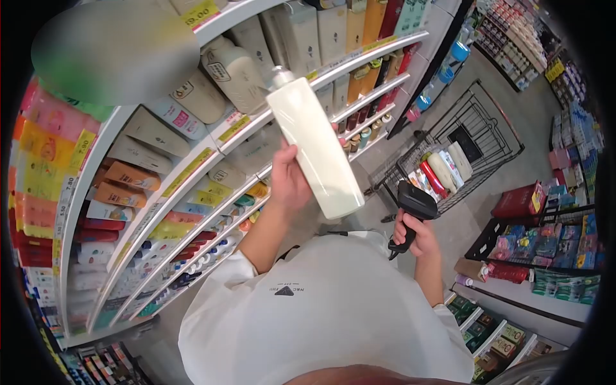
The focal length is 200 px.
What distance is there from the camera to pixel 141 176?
403 millimetres

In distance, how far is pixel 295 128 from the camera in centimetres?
27.0

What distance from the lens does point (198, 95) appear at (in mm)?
354

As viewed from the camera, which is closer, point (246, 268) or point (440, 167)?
point (246, 268)

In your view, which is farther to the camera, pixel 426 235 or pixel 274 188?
pixel 426 235

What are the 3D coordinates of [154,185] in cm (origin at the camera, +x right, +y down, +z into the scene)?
(-46.1, -3.7, 45.5)

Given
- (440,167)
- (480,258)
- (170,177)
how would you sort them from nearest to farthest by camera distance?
1. (170,177)
2. (440,167)
3. (480,258)

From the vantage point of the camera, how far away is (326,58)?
413 mm

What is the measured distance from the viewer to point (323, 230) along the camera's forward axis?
1523mm

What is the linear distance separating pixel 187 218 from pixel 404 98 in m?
1.260

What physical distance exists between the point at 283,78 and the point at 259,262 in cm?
33.6

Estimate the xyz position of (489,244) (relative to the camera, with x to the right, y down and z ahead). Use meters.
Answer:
(1.615, 0.423, 1.170)

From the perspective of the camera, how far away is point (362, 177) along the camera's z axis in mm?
1527

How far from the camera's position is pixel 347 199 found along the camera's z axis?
295 mm

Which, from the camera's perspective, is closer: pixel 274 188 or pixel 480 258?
pixel 274 188

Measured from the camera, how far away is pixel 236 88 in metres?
0.348

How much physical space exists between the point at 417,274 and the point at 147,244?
0.914 metres

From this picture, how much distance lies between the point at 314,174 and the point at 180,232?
732mm

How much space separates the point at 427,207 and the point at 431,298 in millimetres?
228

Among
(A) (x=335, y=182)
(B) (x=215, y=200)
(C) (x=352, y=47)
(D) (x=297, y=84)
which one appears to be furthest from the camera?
(B) (x=215, y=200)

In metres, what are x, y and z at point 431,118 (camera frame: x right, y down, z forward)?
(1.179, -0.761, 1.522)

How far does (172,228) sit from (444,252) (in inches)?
78.80

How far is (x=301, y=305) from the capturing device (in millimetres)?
214
